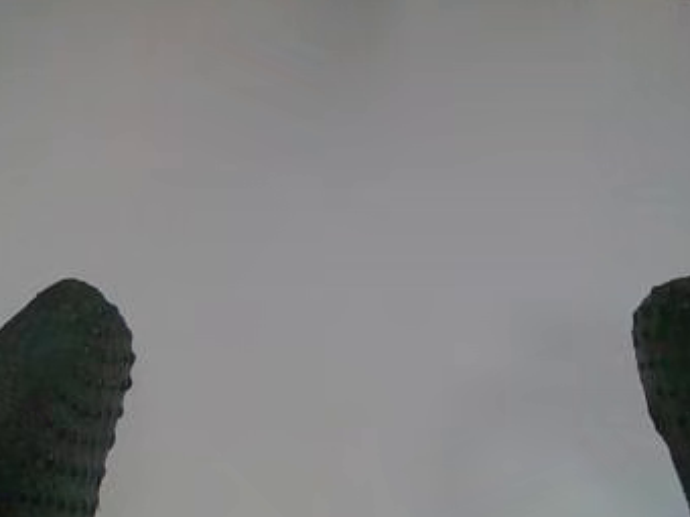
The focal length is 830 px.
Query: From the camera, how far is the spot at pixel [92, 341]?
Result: 88mm
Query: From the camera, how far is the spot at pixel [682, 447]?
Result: 92mm
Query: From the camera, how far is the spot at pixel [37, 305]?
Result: 90mm
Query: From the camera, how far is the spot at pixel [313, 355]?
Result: 259mm
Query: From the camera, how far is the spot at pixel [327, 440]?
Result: 228mm
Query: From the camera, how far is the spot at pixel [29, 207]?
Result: 318mm
